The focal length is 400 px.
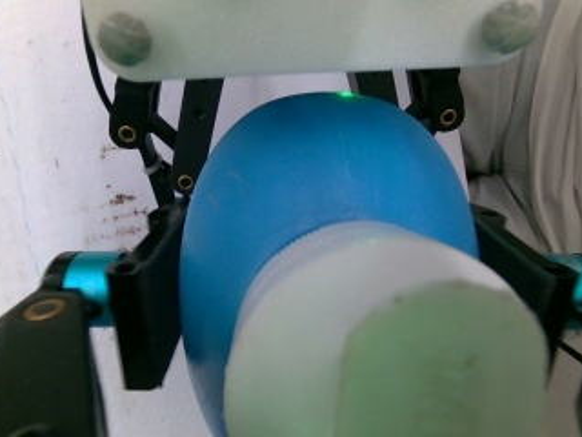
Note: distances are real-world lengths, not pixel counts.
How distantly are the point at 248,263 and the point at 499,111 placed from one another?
1.387 feet

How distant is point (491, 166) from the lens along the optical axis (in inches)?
18.08

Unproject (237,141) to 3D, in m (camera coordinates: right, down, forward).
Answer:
(-0.012, -0.017, 0.085)

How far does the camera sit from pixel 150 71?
6.2cm

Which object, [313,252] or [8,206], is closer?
[313,252]

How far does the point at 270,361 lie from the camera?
0.054 meters

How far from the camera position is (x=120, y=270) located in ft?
0.259

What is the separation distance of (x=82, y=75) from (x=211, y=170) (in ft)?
0.729

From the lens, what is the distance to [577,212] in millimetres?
377

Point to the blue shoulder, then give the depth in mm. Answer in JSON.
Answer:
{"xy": [319, 173], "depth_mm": 76}

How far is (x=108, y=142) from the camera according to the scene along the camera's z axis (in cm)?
25.7

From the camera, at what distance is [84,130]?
255 millimetres

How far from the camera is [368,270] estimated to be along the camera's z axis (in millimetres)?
55

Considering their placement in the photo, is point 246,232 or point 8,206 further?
point 8,206

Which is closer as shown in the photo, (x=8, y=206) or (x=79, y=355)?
(x=79, y=355)

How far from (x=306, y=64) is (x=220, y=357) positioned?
56 millimetres

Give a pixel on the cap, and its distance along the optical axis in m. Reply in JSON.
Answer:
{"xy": [382, 335], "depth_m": 0.051}

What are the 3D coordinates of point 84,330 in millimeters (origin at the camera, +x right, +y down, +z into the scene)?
(-35, 19, 65)

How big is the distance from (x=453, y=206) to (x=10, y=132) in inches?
10.91
